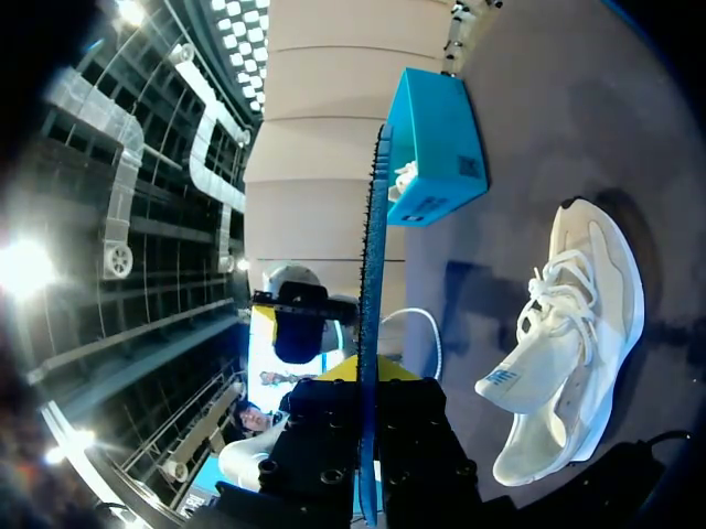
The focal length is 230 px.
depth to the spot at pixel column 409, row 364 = 34 inches
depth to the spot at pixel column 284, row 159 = 67 inches
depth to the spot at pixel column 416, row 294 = 32 inches
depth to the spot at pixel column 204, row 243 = 227 inches
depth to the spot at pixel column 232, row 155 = 220 inches
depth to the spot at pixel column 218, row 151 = 195 inches
